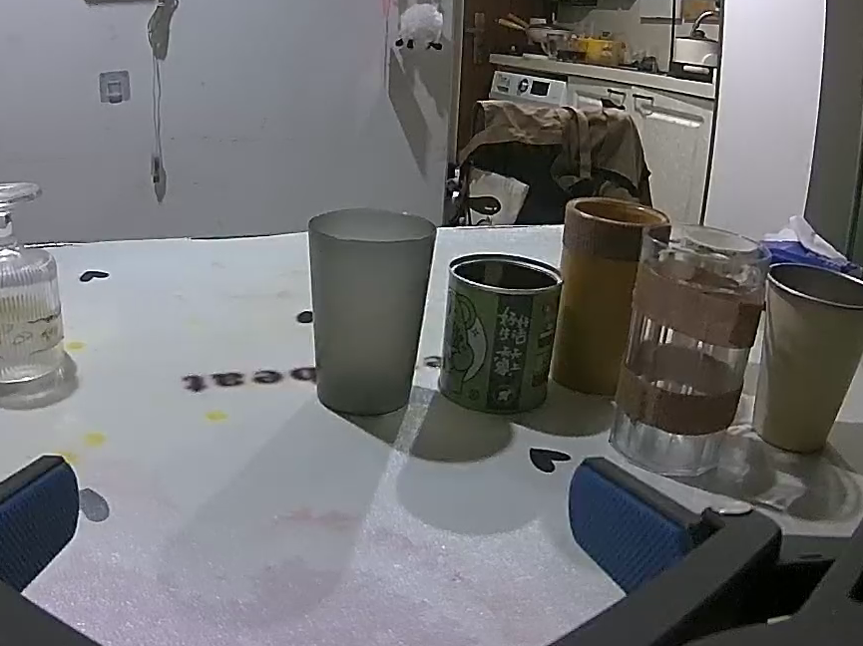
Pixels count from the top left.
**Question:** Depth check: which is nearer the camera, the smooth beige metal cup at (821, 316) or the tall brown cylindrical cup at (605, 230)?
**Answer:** The smooth beige metal cup

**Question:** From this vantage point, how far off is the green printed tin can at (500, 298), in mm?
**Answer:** Approx. 430 millimetres

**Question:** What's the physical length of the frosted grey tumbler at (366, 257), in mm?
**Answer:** Approx. 129 millimetres

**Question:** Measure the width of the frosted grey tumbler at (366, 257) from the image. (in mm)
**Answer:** Approx. 65 millimetres

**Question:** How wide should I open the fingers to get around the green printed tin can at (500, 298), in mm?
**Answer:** Approx. 68 millimetres

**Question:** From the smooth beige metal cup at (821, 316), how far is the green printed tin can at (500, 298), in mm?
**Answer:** Approx. 197 millimetres

